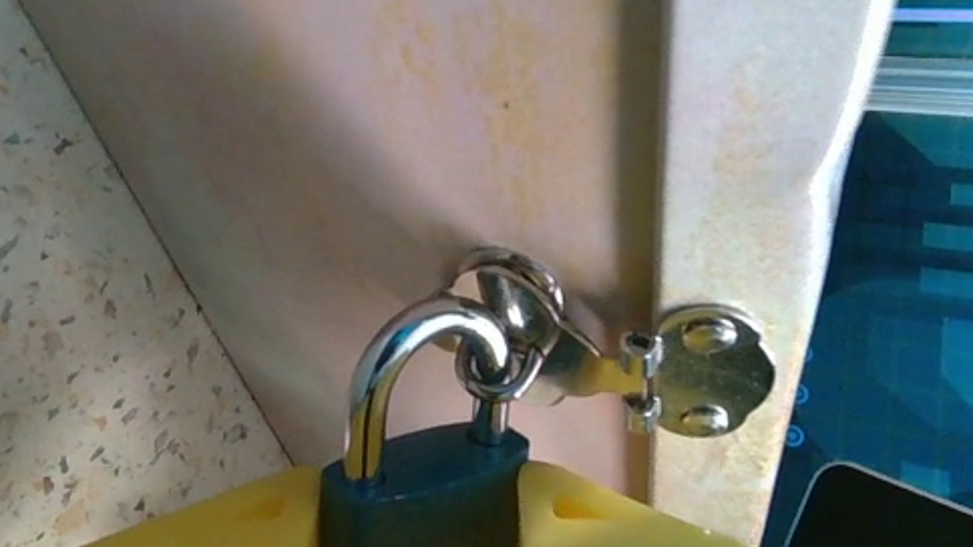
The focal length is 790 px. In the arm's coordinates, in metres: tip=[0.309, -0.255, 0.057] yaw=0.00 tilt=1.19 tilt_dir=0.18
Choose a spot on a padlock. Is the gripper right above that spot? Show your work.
Padlock: at (419, 509)
Going straight down, the gripper lands at: (414, 509)
Error right in the picture ≈ -0.009 m
Error up in the picture ≈ 0.008 m
Picture right, in the arm's axes = (cos(yaw), sin(yaw)) = (cos(0.00), sin(0.00)) = (1.000, 0.000)
Picture up, in the arm's axes = (-sin(yaw), cos(yaw)) = (0.000, 1.000)
Move = error right × picture right + error up × picture up = -0.009 × (1.000, 0.000) + 0.008 × (0.000, 1.000) = (-0.009, 0.008) m
Target = tip + move = (0.309, -0.255) + (-0.009, 0.008) = (0.300, -0.247) m
Distance to move = √((-0.009)² + 0.008²) = 0.012 m
Lined up (within 0.02 m)? 0.012 < 0.02, so yes
